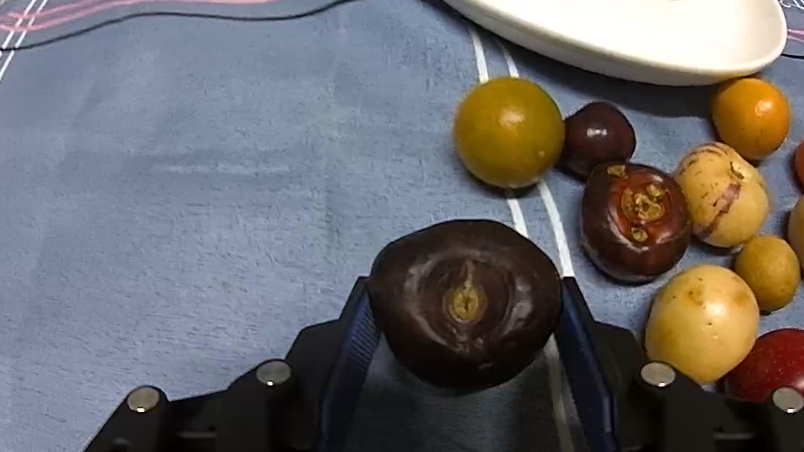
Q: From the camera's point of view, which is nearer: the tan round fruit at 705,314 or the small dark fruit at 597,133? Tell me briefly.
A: The tan round fruit, it seems.
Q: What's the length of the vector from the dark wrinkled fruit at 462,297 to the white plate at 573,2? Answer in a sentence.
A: It's about 19.4 centimeters.
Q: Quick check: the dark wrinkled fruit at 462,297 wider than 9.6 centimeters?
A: No.
